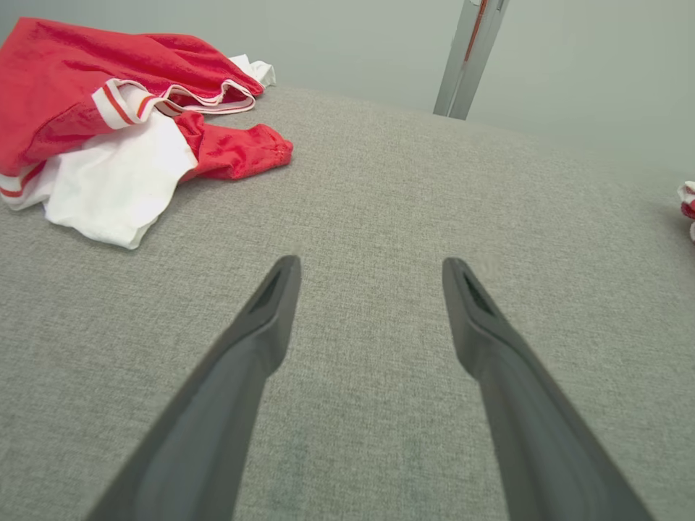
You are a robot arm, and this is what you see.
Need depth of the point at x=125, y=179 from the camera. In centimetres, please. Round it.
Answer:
22 cm
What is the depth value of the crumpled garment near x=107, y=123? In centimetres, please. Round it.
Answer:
22 cm
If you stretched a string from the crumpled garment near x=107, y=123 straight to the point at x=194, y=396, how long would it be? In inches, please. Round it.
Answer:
9 in
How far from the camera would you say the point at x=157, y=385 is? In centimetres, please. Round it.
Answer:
16 cm
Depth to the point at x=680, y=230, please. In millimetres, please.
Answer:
288 mm
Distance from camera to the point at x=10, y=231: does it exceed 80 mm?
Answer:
yes
